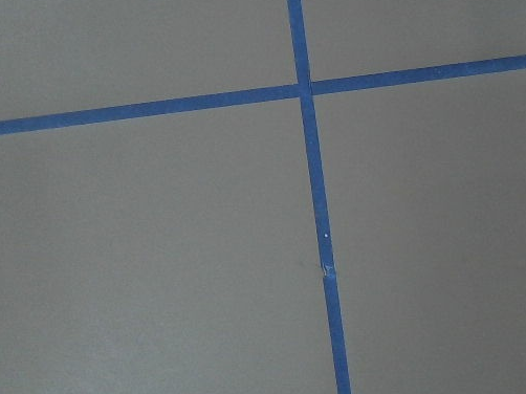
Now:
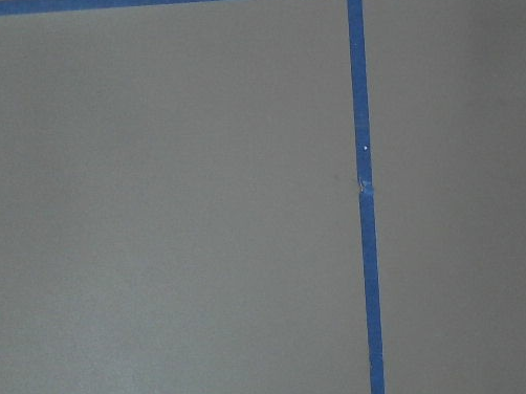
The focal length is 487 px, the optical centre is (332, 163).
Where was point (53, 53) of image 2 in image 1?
[37, 167]
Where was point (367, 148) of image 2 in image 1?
[327, 235]
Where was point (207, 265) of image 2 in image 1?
[187, 352]
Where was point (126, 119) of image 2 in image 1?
[105, 223]
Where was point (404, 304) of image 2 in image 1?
[373, 378]
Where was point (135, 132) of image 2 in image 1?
[114, 234]
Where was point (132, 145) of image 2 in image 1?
[112, 245]
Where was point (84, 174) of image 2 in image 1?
[69, 275]
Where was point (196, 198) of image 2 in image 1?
[173, 291]
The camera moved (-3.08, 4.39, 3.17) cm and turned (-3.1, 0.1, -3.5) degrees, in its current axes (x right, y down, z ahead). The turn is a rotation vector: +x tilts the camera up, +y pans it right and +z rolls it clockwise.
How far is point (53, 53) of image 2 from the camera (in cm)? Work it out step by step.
In image 1: (37, 167)
Lens distortion: small
With the camera's turn undone = (37, 167) rotated by (3.1, -0.1, 3.5) degrees = (36, 123)
Parallax in y = 123 - 53 = 70 px
Pixels from centre = 123 - 163 = -40 px
Depth = (focal length * move down - pixels from centre * move ahead) / parallax = (487 * 4.39 - (-40) * 3.17) / 70 = (2137.93 - (-126.8)) / 70 = 2264.73 / 70 = 32.4 cm
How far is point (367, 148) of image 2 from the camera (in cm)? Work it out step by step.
In image 1: (327, 235)
Lens distortion: small
With the camera's turn undone = (327, 235) rotated by (3.1, -0.1, 3.5) degrees = (323, 208)
Parallax in y = 208 - 148 = 60 px
Pixels from centre = 208 - 163 = 45 px
Depth = (focal length * move down - pixels from centre * move ahead) / parallax = (487 * 4.39 - 45 * 3.17) / 60 = (2137.93 - 142.65) / 60 = 1995.28 / 60 = 33.3 cm
